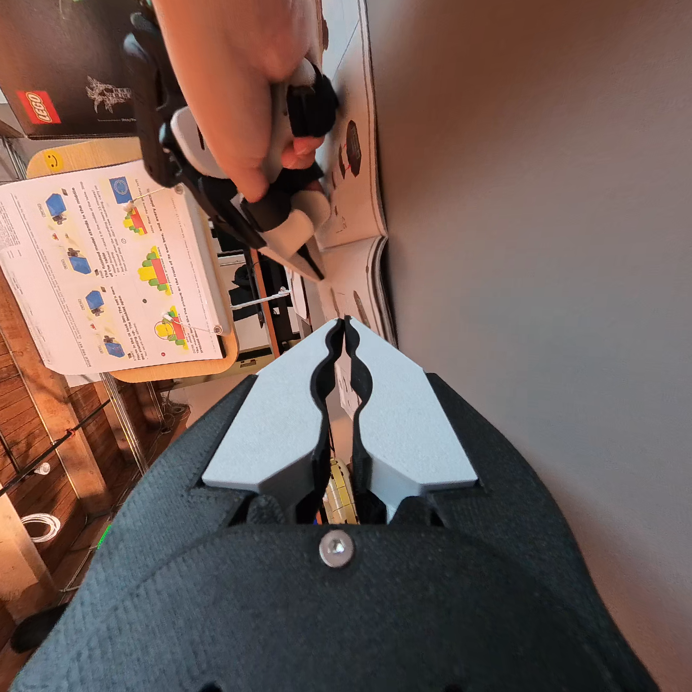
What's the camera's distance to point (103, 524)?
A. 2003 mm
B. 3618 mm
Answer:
B
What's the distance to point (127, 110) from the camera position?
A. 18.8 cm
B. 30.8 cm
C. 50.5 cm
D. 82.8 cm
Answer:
B
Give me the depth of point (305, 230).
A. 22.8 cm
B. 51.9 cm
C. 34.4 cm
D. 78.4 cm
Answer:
A
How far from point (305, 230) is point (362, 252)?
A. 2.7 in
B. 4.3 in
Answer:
A
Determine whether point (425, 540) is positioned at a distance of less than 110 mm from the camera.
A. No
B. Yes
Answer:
B
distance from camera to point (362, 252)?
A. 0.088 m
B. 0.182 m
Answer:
B
